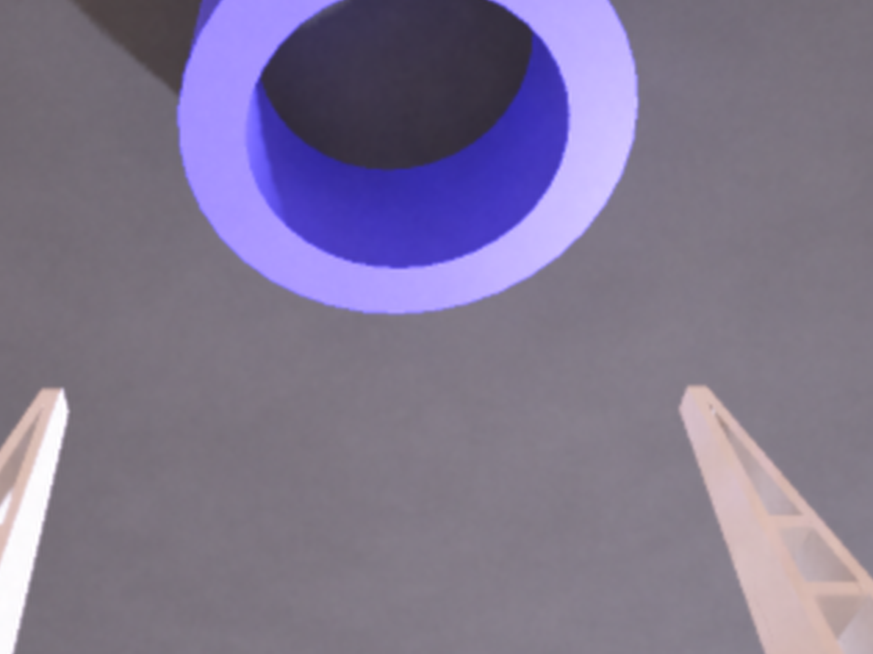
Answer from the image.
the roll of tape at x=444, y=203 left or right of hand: right
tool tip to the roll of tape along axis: 0.113 m
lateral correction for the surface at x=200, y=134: left
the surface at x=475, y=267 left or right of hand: right
